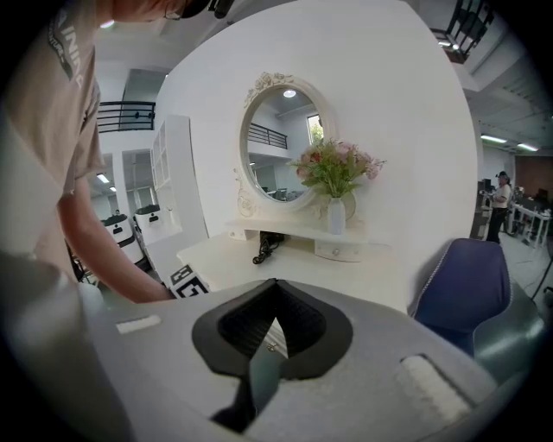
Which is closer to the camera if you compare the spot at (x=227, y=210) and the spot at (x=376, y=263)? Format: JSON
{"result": "spot at (x=376, y=263)"}

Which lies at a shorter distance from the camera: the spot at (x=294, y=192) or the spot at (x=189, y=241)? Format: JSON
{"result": "spot at (x=294, y=192)"}

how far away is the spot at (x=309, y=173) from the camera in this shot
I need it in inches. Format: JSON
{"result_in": 15.3}

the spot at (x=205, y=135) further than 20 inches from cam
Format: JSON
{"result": true}

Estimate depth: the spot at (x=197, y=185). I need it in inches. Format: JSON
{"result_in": 47.1}

